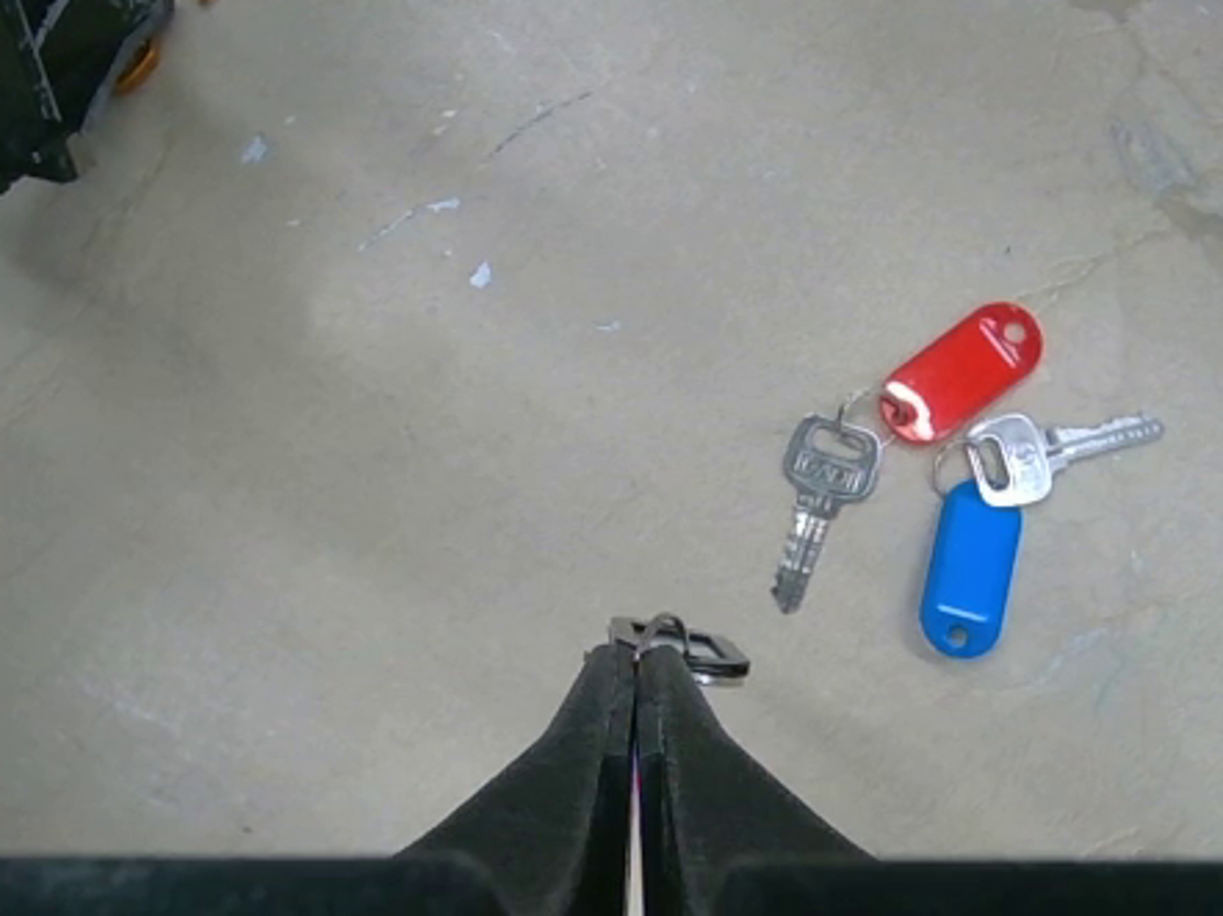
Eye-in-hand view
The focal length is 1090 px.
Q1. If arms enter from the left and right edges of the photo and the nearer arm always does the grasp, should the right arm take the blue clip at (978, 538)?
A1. Yes

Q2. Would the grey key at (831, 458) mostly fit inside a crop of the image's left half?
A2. No

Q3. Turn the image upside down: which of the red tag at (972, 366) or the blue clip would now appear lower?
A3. The red tag

